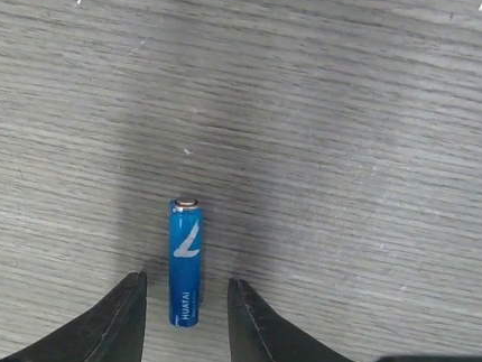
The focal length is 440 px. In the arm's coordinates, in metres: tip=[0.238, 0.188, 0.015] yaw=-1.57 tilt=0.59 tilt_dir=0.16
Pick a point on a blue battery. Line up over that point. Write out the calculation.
Blue battery: at (185, 211)
Where the gripper would land: (185, 286)
Error right in the image ≈ 0.001 m
Error up in the image ≈ 0.028 m
Image right, in the arm's axes = (cos(yaw), sin(yaw)) = (cos(-1.57), sin(-1.57)) = (0.001, -1.000)
Image up, in the arm's axes = (-sin(yaw), cos(yaw)) = (1.000, 0.001)
Move = error right * image right + error up * image up = 0.001 * (0.001, -1.000) + 0.028 * (1.000, 0.001) = (0.028, -0.001) m
New position = tip + move = (0.238, 0.188) + (0.028, -0.001) = (0.266, 0.187) m
Length of the move = sqrt(0.028^2 + (-0.001)^2) = 0.028 m
Lined up to begin with (within 0.02 m)? 0.028 >= 0.02, so no
